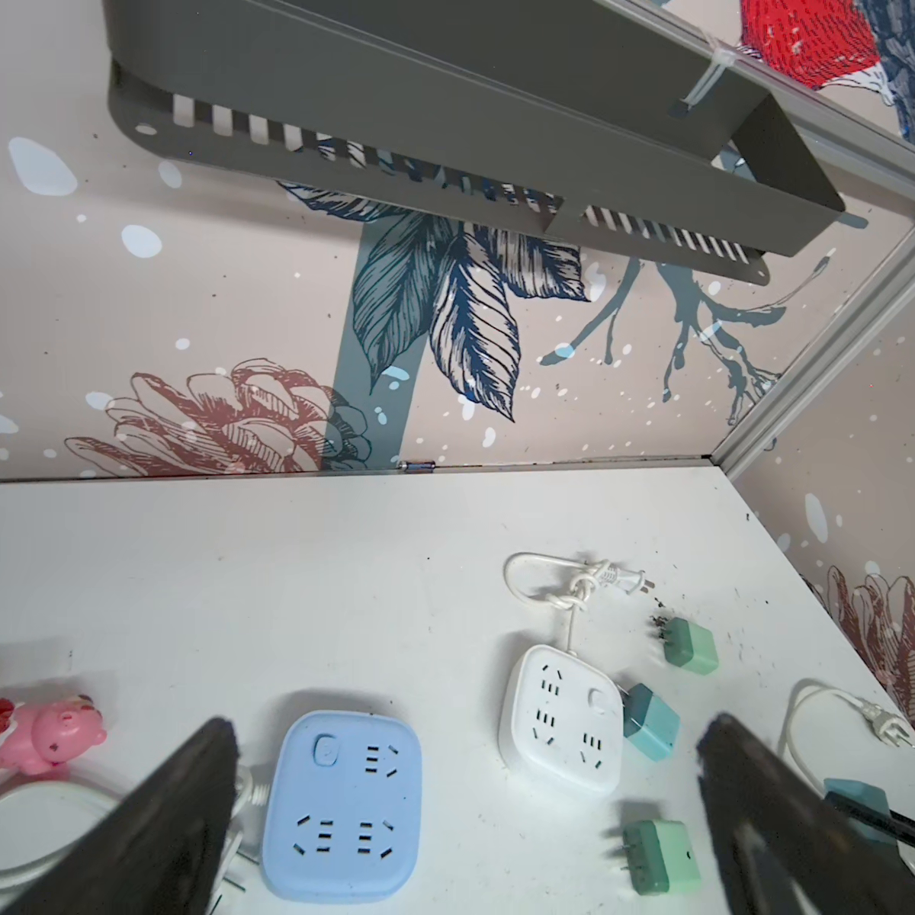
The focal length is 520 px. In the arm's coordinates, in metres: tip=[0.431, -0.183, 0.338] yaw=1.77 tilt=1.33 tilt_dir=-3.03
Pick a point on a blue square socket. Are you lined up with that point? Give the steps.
Blue square socket: at (341, 799)
Spot straight below the gripper: below the image
Gap right in the image ≈ 0.021 m
Gap up in the image ≈ 0.071 m
Image right, in the arm's axes = (cos(yaw), sin(yaw)) = (cos(1.77), sin(1.77)) = (-0.198, 0.980)
Image up, in the arm's axes = (-sin(yaw), cos(yaw)) = (-0.980, -0.198)
Move = gap right × image right + gap up × image up = 0.021 × (-0.198, 0.980) + 0.071 × (-0.980, -0.198) = (-0.074, 0.007) m
Goal = tip + move = (0.431, -0.183) + (-0.074, 0.007) = (0.357, -0.176) m
Length of the move = √((-0.074)² + 0.007²) = 0.074 m
Lined up (within 0.02 m)? 0.074 ≥ 0.02, so no
